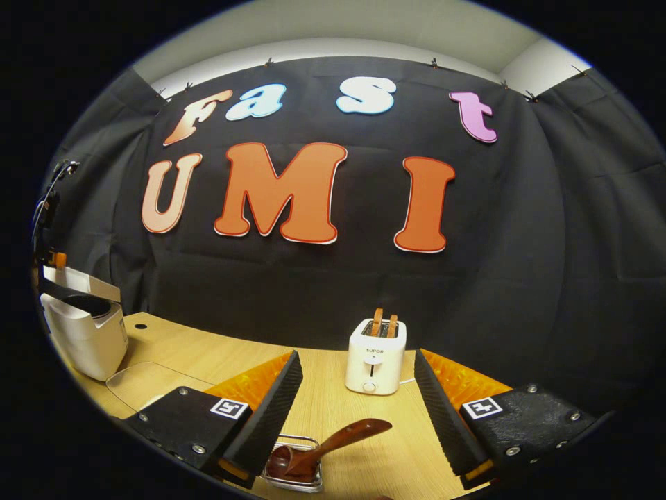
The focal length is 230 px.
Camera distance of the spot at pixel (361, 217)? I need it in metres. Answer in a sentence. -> It's about 0.629 meters away.
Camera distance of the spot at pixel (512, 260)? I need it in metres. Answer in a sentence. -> It's about 0.567 meters away.
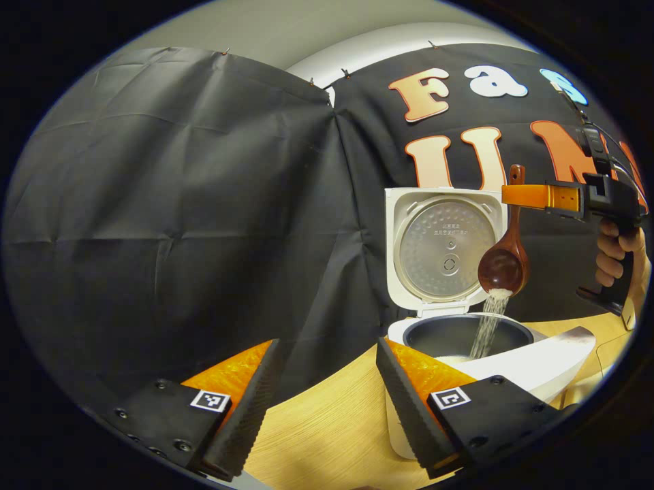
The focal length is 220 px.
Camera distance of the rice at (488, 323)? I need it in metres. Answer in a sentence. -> It's about 0.298 meters away.
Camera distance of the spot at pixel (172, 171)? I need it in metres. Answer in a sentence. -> It's about 0.441 meters away.
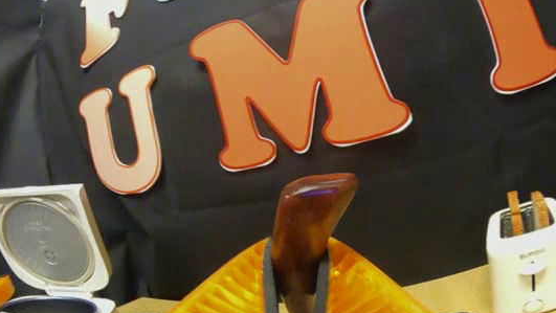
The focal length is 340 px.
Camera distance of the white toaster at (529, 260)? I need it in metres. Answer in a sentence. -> It's about 0.354 meters away.
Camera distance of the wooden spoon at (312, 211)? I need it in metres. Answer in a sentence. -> It's about 0.113 meters away.
